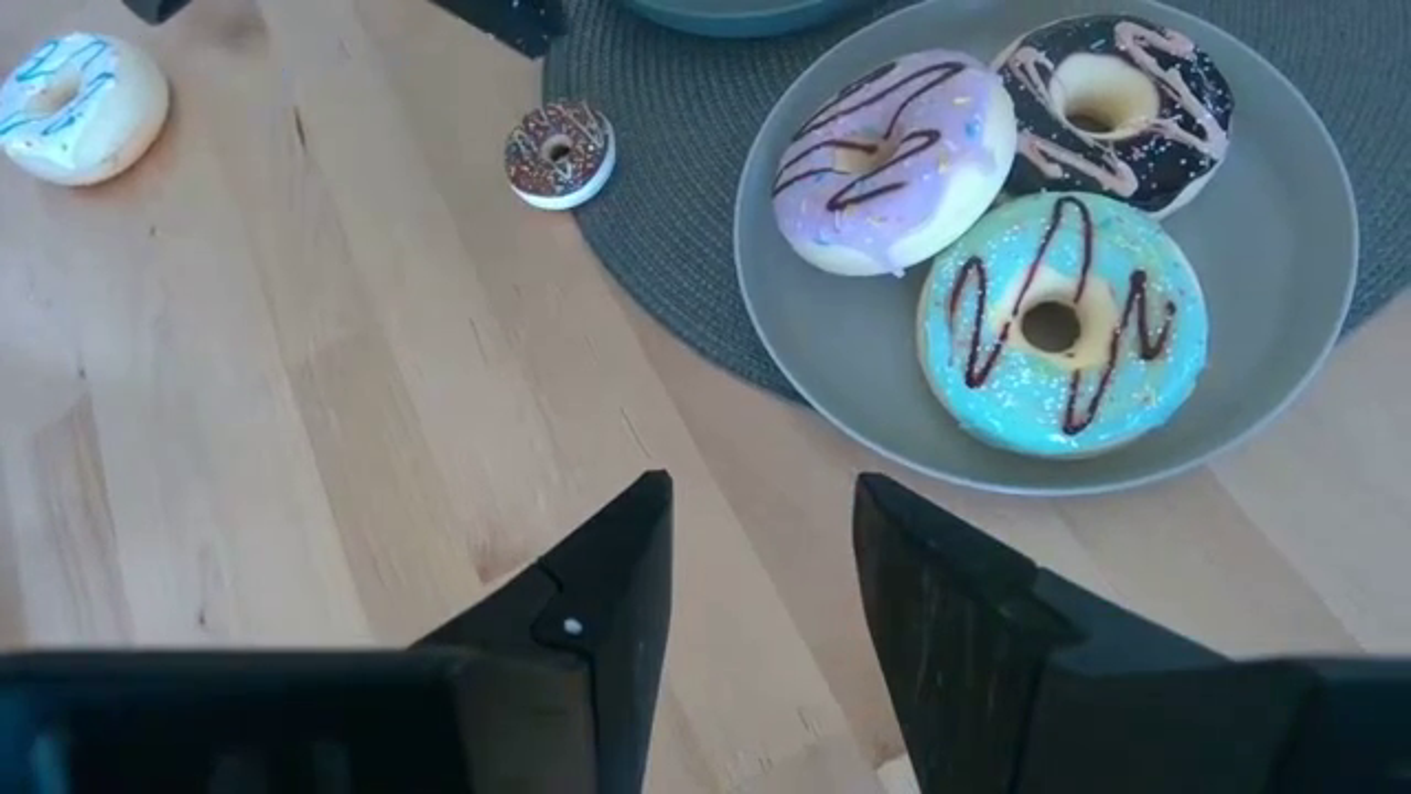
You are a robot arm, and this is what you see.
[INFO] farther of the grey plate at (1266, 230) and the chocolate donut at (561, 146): the chocolate donut
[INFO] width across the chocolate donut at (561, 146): 1.9 inches
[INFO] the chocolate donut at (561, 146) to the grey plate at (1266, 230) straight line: 10.4 inches
